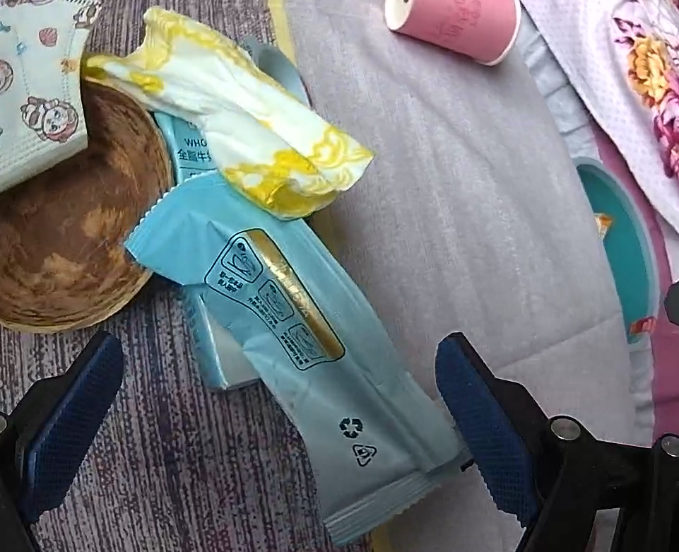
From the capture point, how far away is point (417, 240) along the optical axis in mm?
238

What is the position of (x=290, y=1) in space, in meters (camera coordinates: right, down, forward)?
(-0.028, -0.186, 0.251)

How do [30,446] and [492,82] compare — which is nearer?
[30,446]

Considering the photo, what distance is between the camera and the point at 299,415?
12.9 cm

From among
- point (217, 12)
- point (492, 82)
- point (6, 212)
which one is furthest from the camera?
point (492, 82)

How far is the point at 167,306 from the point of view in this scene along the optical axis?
0.173m

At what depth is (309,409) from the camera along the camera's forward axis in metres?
0.130

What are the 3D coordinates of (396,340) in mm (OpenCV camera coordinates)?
(28, 32, 214)

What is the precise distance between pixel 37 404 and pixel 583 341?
12.47 inches

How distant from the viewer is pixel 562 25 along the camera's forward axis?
0.553 m

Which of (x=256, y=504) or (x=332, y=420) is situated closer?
(x=332, y=420)

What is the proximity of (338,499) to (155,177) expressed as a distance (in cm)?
13.6

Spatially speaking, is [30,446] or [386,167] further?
[386,167]

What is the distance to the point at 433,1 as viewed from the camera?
0.244 metres

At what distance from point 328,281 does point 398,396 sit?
0.136 feet

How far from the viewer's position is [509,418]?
8.3cm

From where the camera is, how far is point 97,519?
0.451ft

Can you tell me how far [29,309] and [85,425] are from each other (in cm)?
8.8

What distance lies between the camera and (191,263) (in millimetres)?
127

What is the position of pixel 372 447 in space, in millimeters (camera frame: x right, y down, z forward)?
(11, 53, 127)

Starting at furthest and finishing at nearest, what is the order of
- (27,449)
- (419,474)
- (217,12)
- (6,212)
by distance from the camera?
(217,12), (6,212), (419,474), (27,449)

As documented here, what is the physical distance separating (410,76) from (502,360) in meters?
0.194

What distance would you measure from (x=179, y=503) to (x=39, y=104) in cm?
17.3
